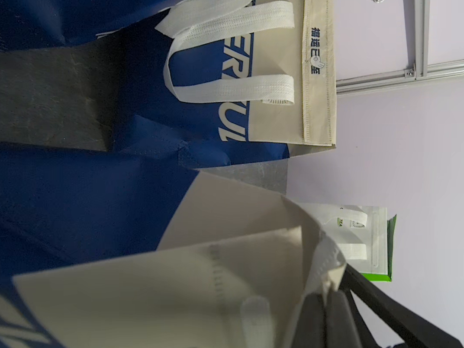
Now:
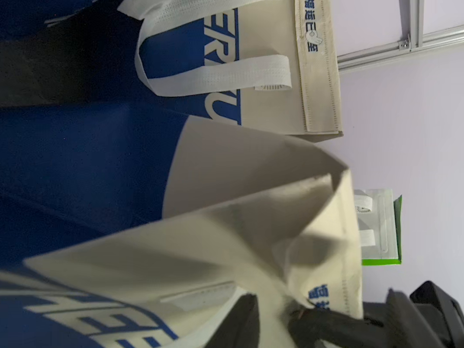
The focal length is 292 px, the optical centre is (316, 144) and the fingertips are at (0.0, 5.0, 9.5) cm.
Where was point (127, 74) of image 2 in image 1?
[156, 81]
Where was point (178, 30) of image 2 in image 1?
[202, 48]
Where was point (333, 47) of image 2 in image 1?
[333, 71]
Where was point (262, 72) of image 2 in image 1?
[270, 88]
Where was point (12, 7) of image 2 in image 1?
[76, 22]
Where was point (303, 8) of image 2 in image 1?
[309, 37]
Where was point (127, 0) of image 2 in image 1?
[164, 22]
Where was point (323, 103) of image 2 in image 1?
[320, 118]
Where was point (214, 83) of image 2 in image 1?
[227, 94]
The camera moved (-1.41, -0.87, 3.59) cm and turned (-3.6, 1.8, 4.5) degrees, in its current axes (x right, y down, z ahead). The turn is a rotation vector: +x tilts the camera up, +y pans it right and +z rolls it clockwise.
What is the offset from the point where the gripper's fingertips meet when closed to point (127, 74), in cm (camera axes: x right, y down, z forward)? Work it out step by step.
Match in image 1: (156, 81)
Lens distortion: small
With the camera's turn undone = (156, 81) rotated by (3.6, -1.8, -4.5) degrees = (136, 74)
Parallax in x = 136 - 127 = 9 px, too small to triangulate
Depth by eye ≈ 25.2 cm
Right of the camera ≈ -16.3 cm
Down from the camera ≈ -5.7 cm
Offset = (right, down, depth) - fingertips = (-16.3, -5.7, 25.2) - (0.0, 5.0, 9.5) = (-16.3, -10.7, 15.7) cm
If I closed now, would that point be between the fingertips? no
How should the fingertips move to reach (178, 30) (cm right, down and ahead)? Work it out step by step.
Match in image 1: (202, 48)
Lens distortion: small
With the camera's turn undone = (202, 48) rotated by (3.6, -1.8, -4.5) degrees = (180, 36)
Parallax in y = 36 - 30 = 6 px, too small to triangulate
Depth by eye ≈ 25.9 cm
Right of the camera ≈ -12.3 cm
Down from the camera ≈ -9.5 cm
Offset = (right, down, depth) - fingertips = (-12.3, -9.5, 25.9) - (0.0, 5.0, 9.5) = (-12.3, -14.5, 16.4) cm
If I closed now, would that point be between the fingertips? no
